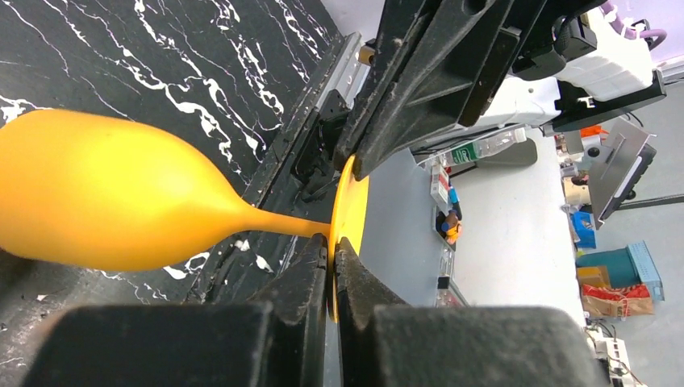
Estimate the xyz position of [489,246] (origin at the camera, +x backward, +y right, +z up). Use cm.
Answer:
(-252.5, 111.5, -35.9)

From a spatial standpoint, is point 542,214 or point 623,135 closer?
point 623,135

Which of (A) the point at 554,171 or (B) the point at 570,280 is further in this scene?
(A) the point at 554,171

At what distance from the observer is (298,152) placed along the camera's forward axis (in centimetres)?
49.2

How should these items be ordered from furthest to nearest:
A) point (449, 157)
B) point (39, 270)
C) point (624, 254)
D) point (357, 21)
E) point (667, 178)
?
point (667, 178), point (624, 254), point (449, 157), point (357, 21), point (39, 270)

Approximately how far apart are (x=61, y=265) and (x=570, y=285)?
2530 mm

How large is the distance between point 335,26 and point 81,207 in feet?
2.012

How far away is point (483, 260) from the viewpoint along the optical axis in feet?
8.158

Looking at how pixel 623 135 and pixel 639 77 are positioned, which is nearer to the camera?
pixel 639 77

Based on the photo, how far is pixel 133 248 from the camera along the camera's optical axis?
14.0 cm

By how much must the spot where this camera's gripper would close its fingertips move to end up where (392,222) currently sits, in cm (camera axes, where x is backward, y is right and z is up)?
(-53.2, 11.3, -3.3)

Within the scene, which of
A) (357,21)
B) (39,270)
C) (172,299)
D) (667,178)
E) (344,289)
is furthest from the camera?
(667,178)

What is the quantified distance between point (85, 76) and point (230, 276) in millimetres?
225

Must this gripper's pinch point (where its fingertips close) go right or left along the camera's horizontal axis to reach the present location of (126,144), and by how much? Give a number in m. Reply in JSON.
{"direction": "left", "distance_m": 0.084}

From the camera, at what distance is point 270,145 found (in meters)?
0.452

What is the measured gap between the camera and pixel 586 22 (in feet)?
0.895

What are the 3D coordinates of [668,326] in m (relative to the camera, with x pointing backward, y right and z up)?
(-1.901, 1.832, -0.716)

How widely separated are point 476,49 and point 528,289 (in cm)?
245.8

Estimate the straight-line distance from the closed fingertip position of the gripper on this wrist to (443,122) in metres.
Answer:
0.086

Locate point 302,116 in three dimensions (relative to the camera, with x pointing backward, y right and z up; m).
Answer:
(-0.515, -0.048, 0.119)

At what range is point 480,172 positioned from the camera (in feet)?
9.746

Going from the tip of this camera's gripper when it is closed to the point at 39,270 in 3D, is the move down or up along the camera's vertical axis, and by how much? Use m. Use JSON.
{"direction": "down", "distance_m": 0.034}

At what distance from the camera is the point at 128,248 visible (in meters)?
0.139

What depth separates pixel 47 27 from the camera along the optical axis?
273mm

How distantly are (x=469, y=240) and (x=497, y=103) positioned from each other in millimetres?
2380

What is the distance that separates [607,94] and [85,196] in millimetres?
503

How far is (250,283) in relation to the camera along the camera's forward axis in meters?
0.390
